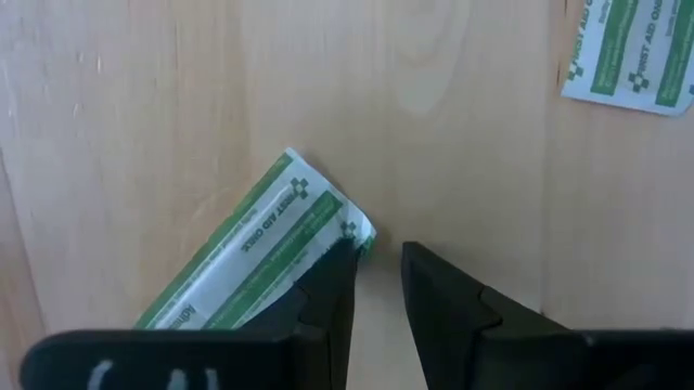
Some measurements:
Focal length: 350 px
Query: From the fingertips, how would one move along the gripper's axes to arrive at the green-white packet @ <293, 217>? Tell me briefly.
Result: Head 29 mm to the left, 10 mm up and 9 mm forward.
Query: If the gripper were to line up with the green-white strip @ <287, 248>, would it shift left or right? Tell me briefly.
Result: Pretty sure it's left.
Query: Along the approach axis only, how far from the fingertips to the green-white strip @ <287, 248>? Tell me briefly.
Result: Approx. 7 mm.
